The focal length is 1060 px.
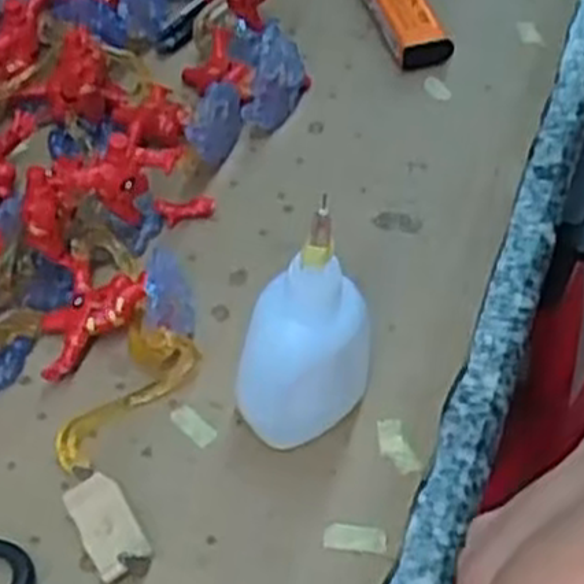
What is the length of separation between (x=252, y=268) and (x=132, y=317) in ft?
0.171

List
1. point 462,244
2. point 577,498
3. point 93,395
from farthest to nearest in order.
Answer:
point 462,244 > point 93,395 > point 577,498

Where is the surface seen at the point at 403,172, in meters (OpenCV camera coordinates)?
(0.043, -0.047, 0.416)

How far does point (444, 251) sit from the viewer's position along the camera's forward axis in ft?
1.293

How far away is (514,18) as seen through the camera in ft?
1.542

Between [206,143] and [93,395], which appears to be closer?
[93,395]

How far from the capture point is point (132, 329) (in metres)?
0.367

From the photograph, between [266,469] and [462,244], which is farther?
[462,244]

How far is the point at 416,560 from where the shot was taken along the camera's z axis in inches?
12.99

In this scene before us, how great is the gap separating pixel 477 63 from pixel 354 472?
19.8cm

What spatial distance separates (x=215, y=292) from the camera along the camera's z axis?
38.5 centimetres

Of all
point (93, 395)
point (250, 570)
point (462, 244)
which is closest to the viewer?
point (250, 570)

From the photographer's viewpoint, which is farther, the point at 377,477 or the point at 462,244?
the point at 462,244

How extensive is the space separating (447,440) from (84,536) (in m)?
0.122

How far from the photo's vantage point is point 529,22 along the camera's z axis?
469mm

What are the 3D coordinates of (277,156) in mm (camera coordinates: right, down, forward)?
(-6, -54, 425)

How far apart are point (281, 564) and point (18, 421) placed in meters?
0.102

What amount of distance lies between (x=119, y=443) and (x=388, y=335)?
99 mm

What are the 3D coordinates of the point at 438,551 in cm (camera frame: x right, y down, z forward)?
(4.4, 8.0, 33.2)

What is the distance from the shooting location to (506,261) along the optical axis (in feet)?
1.313

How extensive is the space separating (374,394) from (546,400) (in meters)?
0.835

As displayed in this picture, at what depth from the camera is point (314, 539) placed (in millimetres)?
327

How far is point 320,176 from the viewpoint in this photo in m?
0.417
